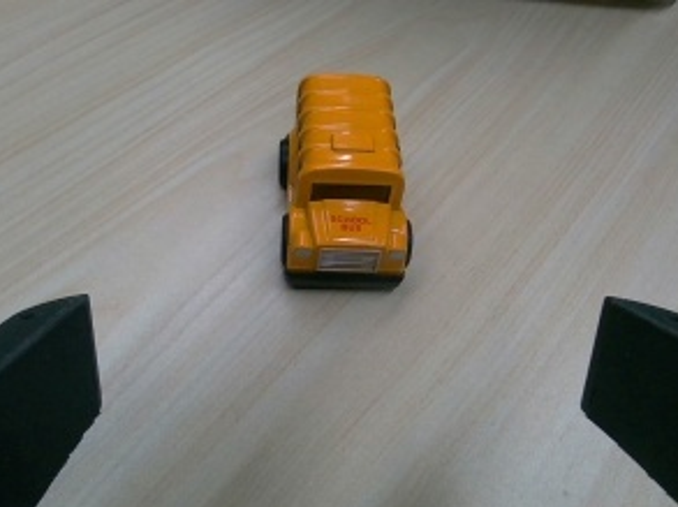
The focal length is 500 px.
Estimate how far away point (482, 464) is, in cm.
13.3
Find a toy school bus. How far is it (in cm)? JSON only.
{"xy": [345, 221], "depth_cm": 14.4}
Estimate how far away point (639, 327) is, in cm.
7.7
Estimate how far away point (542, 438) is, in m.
0.14
